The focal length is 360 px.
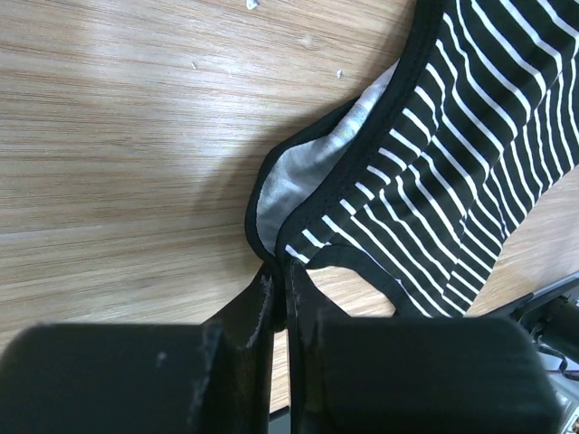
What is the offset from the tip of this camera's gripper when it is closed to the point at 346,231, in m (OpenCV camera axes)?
(0.031, -0.012, 0.027)

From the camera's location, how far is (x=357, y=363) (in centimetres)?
3.2

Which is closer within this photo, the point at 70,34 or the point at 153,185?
the point at 70,34

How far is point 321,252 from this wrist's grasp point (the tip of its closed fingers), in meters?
0.029

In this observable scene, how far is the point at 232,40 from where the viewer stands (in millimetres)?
113

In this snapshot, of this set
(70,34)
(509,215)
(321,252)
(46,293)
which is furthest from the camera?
(509,215)

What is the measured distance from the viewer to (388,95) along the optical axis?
147 millimetres

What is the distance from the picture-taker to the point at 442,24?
0.146m

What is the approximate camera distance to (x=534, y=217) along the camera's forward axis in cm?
32.0

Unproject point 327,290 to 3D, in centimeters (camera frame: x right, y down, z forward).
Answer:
(2.0, 4.0, 19.7)

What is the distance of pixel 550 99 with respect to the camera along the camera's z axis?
22.7 centimetres

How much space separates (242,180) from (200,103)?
0.033m

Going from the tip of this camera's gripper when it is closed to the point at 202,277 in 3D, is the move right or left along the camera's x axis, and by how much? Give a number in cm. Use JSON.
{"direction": "left", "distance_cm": 3.3}

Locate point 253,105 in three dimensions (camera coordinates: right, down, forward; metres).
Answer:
(-0.013, -0.041, 0.127)

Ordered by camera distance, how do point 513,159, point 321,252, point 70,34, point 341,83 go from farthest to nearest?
point 513,159
point 321,252
point 341,83
point 70,34

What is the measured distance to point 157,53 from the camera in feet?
0.338

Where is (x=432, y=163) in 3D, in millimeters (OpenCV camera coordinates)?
(74, -29, 185)

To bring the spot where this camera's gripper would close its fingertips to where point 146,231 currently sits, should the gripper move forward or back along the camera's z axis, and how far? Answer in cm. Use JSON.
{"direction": "back", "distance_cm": 2.5}

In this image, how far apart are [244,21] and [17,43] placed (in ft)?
0.203

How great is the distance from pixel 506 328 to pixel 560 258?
49.1 cm

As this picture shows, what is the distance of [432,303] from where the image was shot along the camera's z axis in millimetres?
246

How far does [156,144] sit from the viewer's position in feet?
0.374

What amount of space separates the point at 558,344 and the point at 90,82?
54.0cm

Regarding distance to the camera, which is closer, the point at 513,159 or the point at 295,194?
the point at 295,194

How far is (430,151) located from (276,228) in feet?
0.298

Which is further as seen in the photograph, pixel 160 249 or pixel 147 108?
pixel 160 249

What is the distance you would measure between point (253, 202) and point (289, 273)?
0.116 feet
